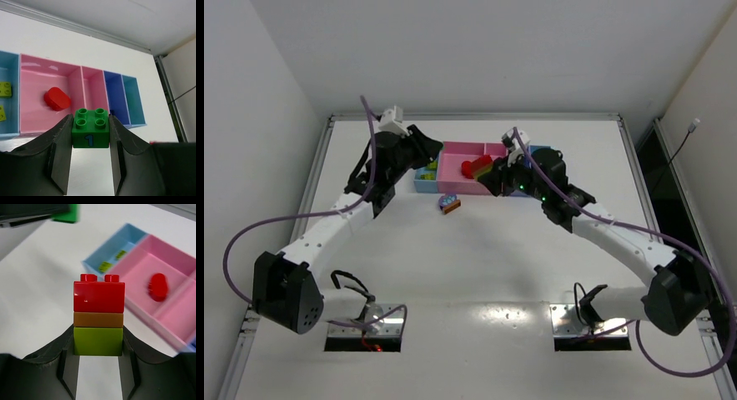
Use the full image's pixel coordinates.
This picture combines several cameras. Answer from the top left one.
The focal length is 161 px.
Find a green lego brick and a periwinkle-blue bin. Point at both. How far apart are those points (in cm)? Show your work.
Green lego brick: pixel (90, 131), depth ~ 12.8 cm
Periwinkle-blue bin: pixel (114, 89), depth ~ 52.8 cm
Gap across the image ~ 7.9 cm
Depth gap = 52.8 - 12.8 = 40.0 cm
Straight-line distance = sqrt(gap across the image**2 + depth gap**2) = sqrt(7.9**2 + 40.0**2) = 40.8 cm
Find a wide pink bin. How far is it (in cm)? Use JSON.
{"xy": [35, 77], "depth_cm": 40.7}
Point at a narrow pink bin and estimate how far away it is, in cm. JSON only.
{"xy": [94, 88], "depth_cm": 48.8}
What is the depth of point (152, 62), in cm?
81.7
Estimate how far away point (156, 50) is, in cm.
97.0
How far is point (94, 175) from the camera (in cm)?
42.6
